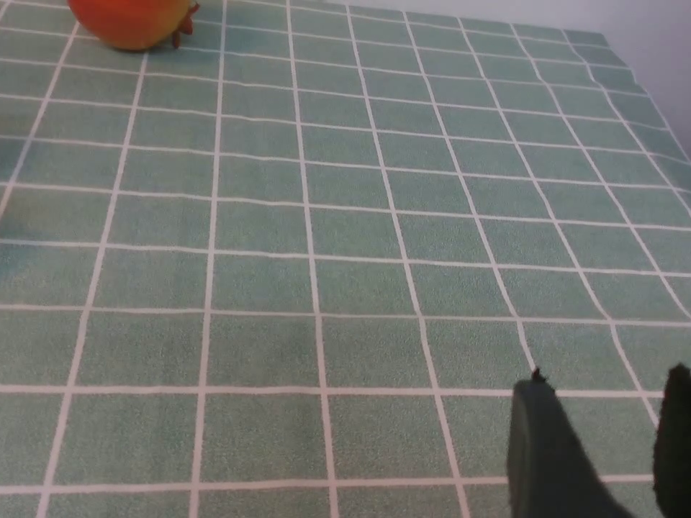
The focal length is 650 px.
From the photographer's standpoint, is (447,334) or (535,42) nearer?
(447,334)

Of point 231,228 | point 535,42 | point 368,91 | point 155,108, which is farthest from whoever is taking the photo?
point 535,42

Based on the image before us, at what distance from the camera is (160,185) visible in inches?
13.36

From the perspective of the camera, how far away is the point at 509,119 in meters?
0.450

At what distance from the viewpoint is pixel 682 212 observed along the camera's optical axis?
0.401 metres

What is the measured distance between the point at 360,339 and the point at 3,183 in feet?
0.625

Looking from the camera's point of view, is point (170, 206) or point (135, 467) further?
point (170, 206)

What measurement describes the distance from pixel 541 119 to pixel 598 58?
0.134 meters

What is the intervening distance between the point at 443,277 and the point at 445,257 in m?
0.015

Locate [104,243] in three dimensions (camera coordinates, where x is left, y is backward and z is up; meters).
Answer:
(0.111, -0.303, 0.007)

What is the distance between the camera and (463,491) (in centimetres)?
24.1

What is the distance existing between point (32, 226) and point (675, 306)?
1.042 ft

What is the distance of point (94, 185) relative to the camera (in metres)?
0.331

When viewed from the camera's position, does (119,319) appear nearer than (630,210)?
Yes

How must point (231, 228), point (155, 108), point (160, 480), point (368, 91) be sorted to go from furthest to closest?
point (368, 91) → point (155, 108) → point (231, 228) → point (160, 480)

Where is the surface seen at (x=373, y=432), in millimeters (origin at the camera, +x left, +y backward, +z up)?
(-11, -253, -68)

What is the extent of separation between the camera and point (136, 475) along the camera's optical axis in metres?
0.225

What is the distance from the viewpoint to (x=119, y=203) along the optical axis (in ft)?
1.063

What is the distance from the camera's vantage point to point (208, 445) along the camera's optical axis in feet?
0.779

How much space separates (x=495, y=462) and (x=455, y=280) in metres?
0.099

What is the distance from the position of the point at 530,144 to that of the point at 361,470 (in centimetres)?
27.0

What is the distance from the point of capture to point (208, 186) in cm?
34.5

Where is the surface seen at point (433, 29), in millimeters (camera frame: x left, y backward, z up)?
(-72, -534, 187)
